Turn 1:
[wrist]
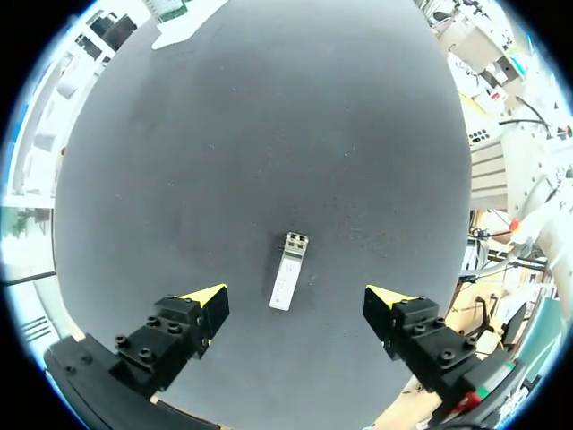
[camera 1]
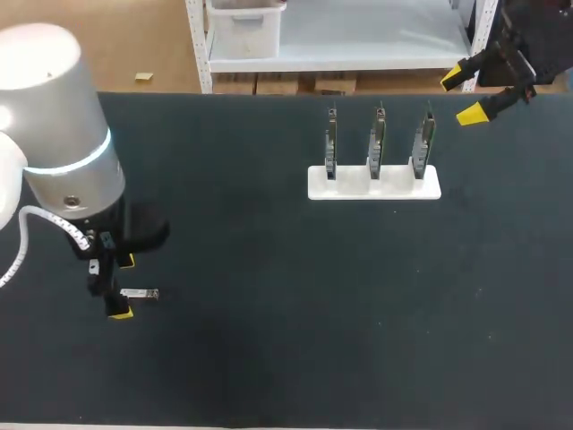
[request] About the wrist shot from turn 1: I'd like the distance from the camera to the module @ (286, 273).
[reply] Its depth is about 128 mm.
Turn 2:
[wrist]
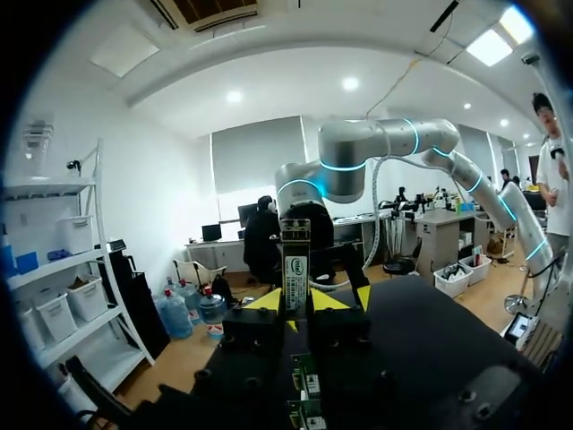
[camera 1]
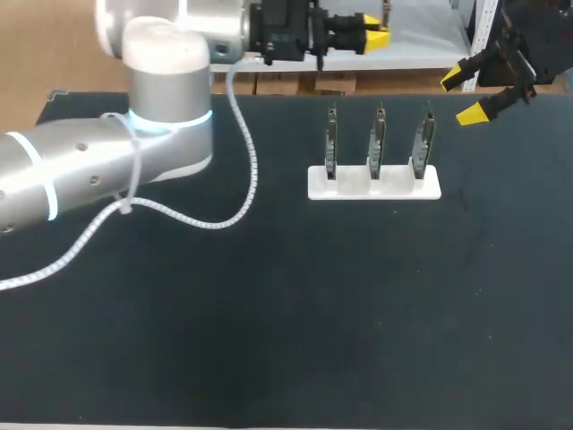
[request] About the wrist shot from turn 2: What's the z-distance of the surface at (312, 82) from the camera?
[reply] Somewhere near 1875 mm.
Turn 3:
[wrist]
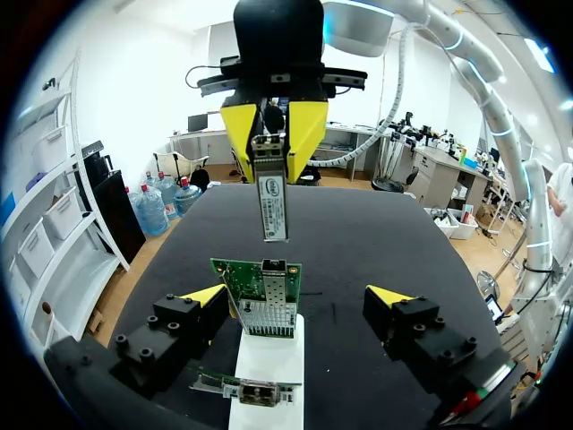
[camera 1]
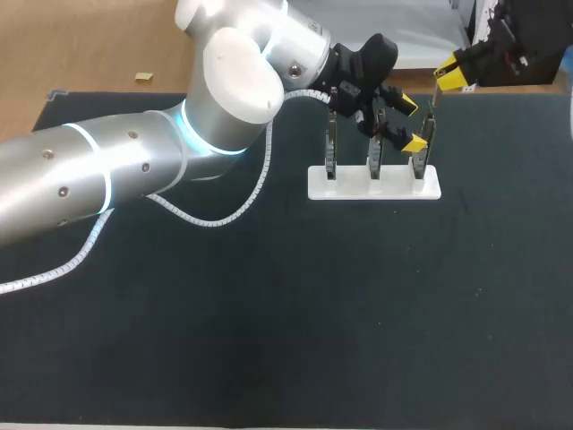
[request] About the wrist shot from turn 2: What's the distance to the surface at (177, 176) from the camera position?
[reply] 2386 mm.
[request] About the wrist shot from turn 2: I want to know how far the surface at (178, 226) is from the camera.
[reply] Approximately 2327 mm.
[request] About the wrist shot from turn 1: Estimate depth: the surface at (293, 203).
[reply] About 135 mm.
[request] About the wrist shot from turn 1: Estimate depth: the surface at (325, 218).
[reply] Looks like 135 mm.
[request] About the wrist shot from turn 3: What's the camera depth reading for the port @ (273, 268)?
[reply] About 122 mm.
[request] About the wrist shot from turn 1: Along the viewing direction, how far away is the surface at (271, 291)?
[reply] That's 133 mm.
